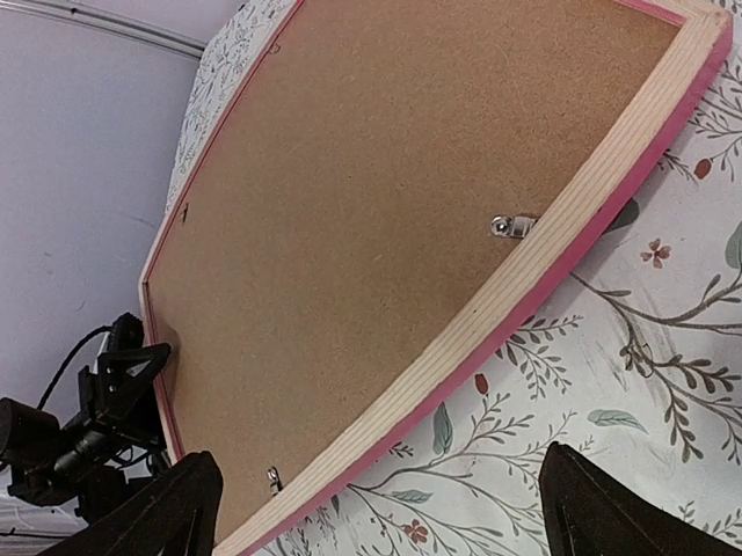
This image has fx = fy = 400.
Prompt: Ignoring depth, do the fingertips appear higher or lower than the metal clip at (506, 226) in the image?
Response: lower

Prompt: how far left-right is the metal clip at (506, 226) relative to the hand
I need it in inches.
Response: 2.0 inches to the right

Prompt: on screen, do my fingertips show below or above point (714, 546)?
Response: above

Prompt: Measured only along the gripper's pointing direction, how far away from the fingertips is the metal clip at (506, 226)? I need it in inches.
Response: 3.1 inches

